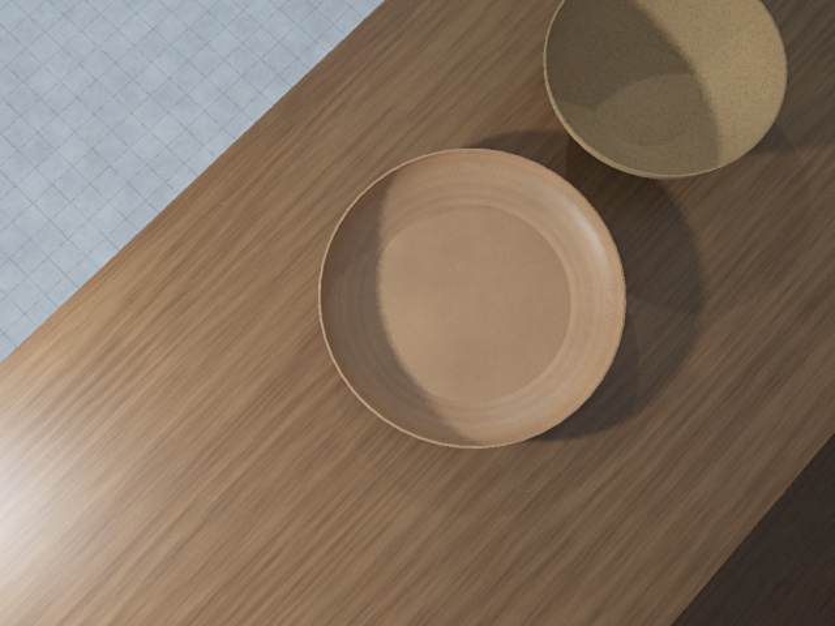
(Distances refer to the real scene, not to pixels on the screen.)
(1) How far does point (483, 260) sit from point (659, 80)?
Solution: 22.1 cm.
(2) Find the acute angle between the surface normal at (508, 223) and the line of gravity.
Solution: 0°.
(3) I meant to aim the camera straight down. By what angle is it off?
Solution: 11°.
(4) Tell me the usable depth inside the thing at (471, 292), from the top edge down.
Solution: 2.9 cm.
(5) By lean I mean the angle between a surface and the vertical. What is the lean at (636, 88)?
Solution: 90°.
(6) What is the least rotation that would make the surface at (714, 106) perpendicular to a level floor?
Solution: 54°.
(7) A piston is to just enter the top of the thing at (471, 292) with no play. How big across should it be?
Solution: 23.7 cm.
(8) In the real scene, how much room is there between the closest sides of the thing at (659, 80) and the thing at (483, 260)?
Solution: 2.8 cm.
